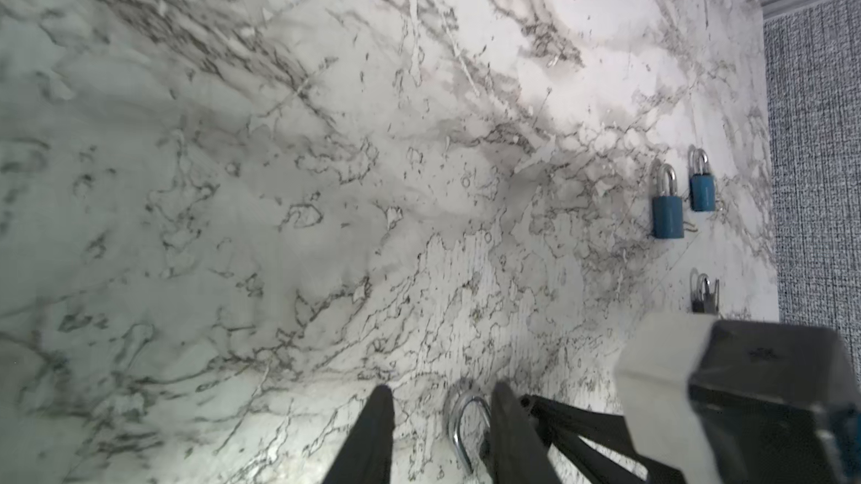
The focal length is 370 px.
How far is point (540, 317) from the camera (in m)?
0.220
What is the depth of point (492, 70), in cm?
21.0
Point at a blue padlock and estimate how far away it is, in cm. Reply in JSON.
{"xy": [668, 227], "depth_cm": 31.2}
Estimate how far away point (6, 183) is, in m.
0.095
